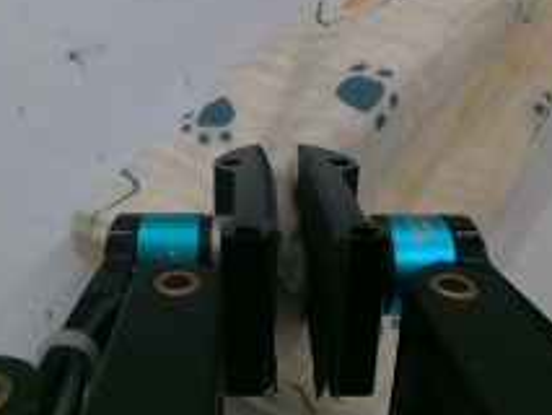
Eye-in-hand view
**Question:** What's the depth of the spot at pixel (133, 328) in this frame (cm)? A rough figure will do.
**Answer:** ~6 centimetres

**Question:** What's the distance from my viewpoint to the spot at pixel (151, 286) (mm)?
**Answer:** ~69 millimetres

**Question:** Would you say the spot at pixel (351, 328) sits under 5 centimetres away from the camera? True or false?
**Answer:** false

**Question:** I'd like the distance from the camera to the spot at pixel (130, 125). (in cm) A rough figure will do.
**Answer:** ~17 centimetres

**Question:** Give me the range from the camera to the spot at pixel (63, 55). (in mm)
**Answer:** ~177 millimetres

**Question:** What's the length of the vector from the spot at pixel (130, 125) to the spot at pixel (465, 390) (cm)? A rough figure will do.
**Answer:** ~13 centimetres

